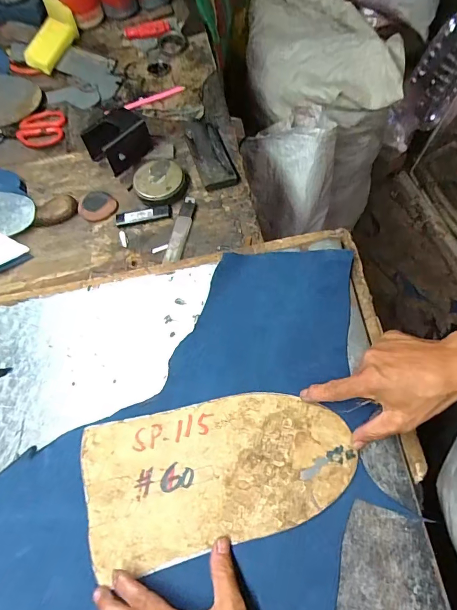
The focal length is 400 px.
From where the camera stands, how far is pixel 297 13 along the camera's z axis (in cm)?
107.5

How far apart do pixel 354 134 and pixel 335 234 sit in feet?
2.260

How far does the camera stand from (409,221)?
159.4 centimetres

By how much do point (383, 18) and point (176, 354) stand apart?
1.668m

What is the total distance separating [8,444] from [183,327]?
0.773ft

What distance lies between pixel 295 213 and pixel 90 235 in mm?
547

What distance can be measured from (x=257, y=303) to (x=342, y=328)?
10.9 centimetres

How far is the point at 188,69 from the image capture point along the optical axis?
2.591 ft

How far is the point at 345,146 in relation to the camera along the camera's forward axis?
1.111 meters

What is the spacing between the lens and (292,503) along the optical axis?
0.389 meters

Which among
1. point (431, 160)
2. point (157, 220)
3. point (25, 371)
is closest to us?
point (25, 371)

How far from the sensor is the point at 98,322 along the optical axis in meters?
0.512

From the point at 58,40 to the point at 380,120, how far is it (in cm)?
76.2

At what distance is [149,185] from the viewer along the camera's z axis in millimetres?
609

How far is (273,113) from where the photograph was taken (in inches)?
41.61

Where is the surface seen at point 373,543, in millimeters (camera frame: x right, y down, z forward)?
(142, 233, 369)

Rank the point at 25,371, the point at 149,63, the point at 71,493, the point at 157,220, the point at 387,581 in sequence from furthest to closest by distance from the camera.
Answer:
the point at 149,63 → the point at 157,220 → the point at 25,371 → the point at 71,493 → the point at 387,581

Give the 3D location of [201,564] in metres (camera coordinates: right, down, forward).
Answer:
(-0.025, 0.251, 0.374)

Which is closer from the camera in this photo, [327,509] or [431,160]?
[327,509]

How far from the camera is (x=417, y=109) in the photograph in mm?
1545

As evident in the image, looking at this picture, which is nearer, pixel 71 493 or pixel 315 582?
pixel 315 582

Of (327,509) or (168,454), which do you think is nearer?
(327,509)

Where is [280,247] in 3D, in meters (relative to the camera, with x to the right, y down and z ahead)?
(0.069, -0.074, 0.520)
